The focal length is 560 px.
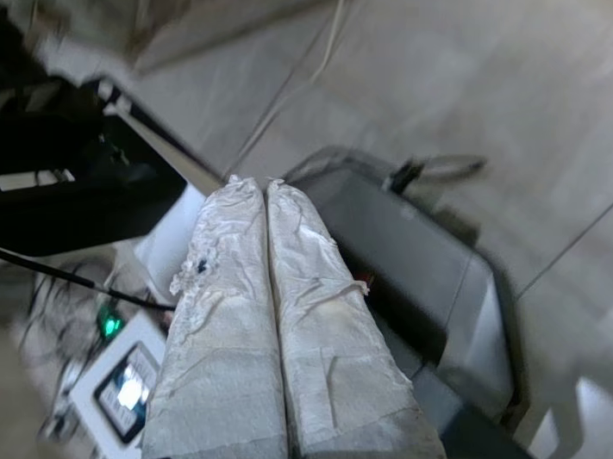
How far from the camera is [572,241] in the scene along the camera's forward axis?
892 millimetres

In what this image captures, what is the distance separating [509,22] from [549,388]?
58.4 centimetres

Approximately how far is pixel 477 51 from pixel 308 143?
339mm

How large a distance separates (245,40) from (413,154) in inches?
18.19

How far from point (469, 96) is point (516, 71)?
78 mm

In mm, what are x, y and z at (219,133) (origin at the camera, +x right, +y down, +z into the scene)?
(-193, -210, 1206)

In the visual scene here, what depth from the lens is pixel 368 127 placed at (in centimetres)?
109.1

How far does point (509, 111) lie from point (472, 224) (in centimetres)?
19.1

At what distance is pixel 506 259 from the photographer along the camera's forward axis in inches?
37.17

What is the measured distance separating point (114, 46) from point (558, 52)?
92.8 cm

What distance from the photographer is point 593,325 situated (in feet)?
2.832

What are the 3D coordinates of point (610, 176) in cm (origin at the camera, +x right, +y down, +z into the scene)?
(42.8, -7.6, 88.0)

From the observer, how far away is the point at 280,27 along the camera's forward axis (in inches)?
46.06

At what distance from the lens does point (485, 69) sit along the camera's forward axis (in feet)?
3.264

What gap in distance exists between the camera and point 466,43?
40.03 inches

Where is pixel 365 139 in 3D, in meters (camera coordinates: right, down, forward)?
(0.106, -0.169, 1.088)

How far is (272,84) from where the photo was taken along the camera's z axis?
3.805 ft

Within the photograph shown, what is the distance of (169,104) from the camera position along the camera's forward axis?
1308mm
